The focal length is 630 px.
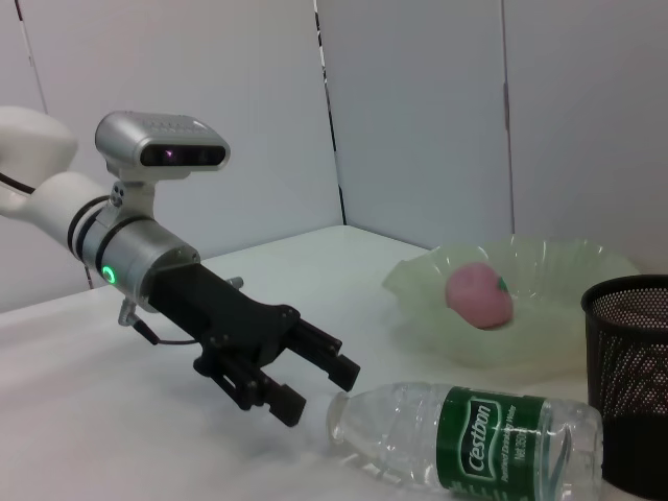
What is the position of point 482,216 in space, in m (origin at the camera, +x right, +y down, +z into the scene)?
(0.165, -0.041, 0.735)

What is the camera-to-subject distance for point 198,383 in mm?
562

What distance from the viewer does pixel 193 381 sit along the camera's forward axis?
0.565 metres

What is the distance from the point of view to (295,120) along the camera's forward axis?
0.970m

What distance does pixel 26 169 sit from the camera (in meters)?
0.502

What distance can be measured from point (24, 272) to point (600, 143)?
720mm

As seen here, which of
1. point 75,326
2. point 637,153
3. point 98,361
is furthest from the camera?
point 75,326

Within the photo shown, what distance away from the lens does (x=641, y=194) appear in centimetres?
54.5

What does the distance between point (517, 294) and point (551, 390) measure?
0.176 metres

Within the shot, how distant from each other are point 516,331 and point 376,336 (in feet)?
0.494

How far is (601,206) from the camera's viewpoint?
586 mm

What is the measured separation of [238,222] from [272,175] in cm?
9.0

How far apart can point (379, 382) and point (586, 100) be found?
310 mm

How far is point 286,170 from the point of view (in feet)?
3.223

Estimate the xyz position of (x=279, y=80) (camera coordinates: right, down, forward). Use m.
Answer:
(-0.092, -0.255, 0.944)

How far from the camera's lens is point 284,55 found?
0.939m

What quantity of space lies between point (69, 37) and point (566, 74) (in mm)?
602

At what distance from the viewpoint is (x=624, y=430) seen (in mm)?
351

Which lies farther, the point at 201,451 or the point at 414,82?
the point at 414,82

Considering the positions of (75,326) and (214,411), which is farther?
(75,326)

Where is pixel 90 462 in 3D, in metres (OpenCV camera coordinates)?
(-0.182, 0.153, 0.463)

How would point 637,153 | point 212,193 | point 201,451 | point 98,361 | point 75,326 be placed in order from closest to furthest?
point 201,451
point 637,153
point 98,361
point 75,326
point 212,193

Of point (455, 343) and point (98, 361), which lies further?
point (98, 361)
